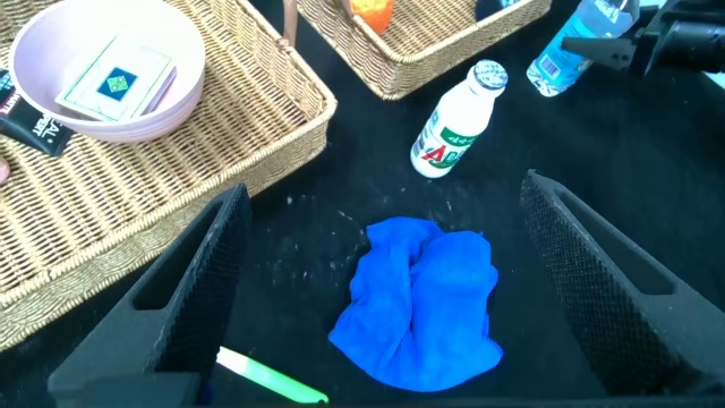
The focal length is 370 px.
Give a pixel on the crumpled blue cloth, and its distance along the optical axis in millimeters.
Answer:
(423,300), 314 millimeters

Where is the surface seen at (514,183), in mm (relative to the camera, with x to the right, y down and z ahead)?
(195, -24, 447)

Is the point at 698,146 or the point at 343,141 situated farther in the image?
the point at 698,146

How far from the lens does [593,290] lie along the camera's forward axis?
9.0cm

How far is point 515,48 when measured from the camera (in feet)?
1.82

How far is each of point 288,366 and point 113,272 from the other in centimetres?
16.6

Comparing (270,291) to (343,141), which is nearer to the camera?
(270,291)

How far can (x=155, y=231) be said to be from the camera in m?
0.30

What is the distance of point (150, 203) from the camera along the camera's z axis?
1.124 feet

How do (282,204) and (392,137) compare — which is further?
(392,137)

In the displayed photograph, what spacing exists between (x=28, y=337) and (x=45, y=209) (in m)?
0.11

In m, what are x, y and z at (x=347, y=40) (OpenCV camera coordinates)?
(-0.010, -0.199, 0.447)

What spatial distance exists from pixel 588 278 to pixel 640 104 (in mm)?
617

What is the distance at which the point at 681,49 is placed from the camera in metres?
0.39

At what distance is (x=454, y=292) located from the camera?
12.47 inches

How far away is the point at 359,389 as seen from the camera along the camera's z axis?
1.040ft

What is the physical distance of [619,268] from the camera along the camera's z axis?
0.09 metres

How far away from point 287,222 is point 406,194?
0.14 m
